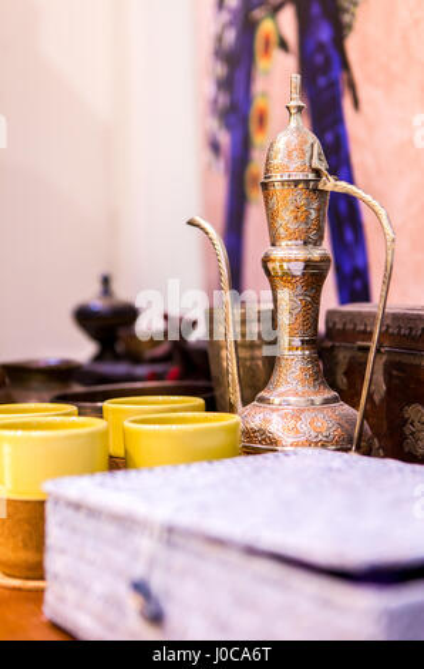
[request] Please compare the yellow cup @ 181,439 and the blurred brass pot @ 245,352 and say which is nearer to the camera. Reply in plain English.
[reply] Looks like the yellow cup.
[request] how long the pitcher handle in real life
Reply in plain English.
[reply] Probably 0.199 meters.
[request] Tell me how long the ornate metal jug is, end to end. Reply in plain English.
[reply] 0.296 meters end to end.
